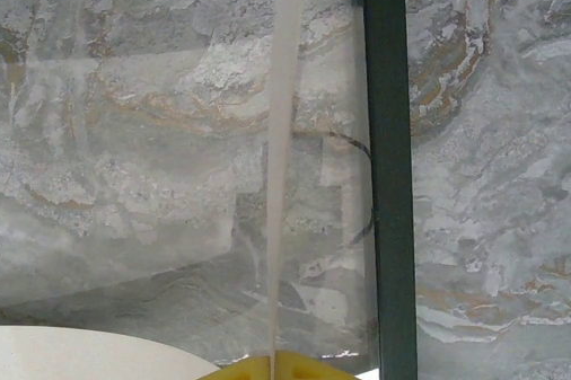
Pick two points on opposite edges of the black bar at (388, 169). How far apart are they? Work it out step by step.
True size: about 2.0 cm
Edge pixels: (372, 170), (411, 168)
Apparent size = sqrt((411 - 372)^2 + (170 - 168)^2) = 39 px
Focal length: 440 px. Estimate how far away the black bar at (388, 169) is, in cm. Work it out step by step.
Distance from the camera = focal length * true size / apparent size = 440 * 2.0 / 39 = 22.6 cm
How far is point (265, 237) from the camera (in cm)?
25.0
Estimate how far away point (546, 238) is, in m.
0.248
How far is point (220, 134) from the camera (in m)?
0.243
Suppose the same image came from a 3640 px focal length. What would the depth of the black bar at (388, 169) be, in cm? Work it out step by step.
Distance from the camera = focal length * true size / apparent size = 3640 * 2.0 / 39 = 186.7 cm
